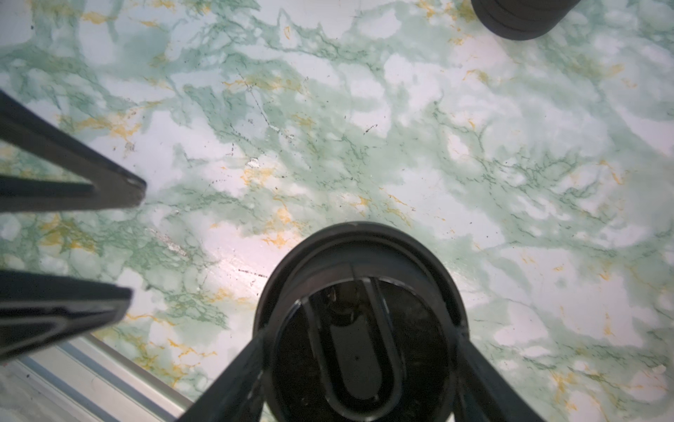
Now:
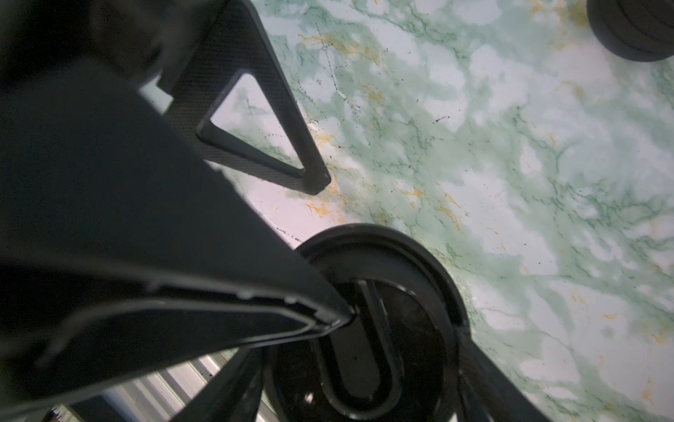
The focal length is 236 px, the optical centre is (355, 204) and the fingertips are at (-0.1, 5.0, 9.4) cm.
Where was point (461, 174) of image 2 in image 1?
[400, 173]
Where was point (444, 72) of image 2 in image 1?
[363, 86]
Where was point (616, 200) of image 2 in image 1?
[538, 162]
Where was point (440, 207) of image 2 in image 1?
[388, 209]
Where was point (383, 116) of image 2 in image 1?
[317, 138]
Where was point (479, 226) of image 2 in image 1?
[426, 217]
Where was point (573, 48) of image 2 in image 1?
[469, 41]
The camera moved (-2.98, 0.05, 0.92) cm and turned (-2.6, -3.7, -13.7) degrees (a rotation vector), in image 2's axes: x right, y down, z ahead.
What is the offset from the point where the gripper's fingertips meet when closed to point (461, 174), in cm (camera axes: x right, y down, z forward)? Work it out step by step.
Match in image 1: (400, 173)
Lens distortion: small
With the camera's turn undone = (400, 173) rotated by (2.6, 3.7, 13.7) degrees = (424, 175)
Parallax in x = 424 - 461 = -37 px
Pixels from centre = 424 - 355 = 69 px
Depth = (focal length · move right - pixels from centre · move ahead) / parallax = (236 · (-2.98) - 69 · 0.92) / (-37) = (-703.28 - 63.48) / (-37) = -766.76 / (-37) = 20.7 cm
Right of the camera = (x - centre x) · depth / focal length = (461 - 355) · 20.7 / 236 = 9.3 cm
Down from the camera = (y - centre y) · depth / focal length = (174 - 204) · 20.7 / 236 = -2.6 cm
From the fingertips = (right, down, depth) - fingertips = (9.3, -2.6, 20.7) - (-0.1, 5.0, 9.4) = (9.4, -7.6, 11.3) cm
If I closed now, would that point be between the fingertips? no
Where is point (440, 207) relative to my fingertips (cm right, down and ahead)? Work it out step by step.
Match in image 1: (388, 209)
Lens distortion: small
With the camera's turn undone = (388, 209) rotated by (2.6, 3.7, 13.7) degrees = (403, 208)
Parallax in x = 403 - 440 = -37 px
Pixels from centre = 403 - 355 = 48 px
Depth = (focal length · move right - pixels from centre · move ahead) / parallax = (236 · (-2.98) - 48 · 0.92) / (-37) = (-703.28 - 44.16) / (-37) = -747.44 / (-37) = 20.2 cm
Right of the camera = (x - centre x) · depth / focal length = (440 - 355) · 20.2 / 236 = 7.3 cm
Down from the camera = (y - centre y) · depth / focal length = (207 - 204) · 20.2 / 236 = 0.3 cm
From the fingertips = (right, down, depth) - fingertips = (7.3, 0.3, 20.2) - (-0.1, 5.0, 9.4) = (7.4, -4.7, 10.8) cm
If I closed now, would that point be between the fingertips? no
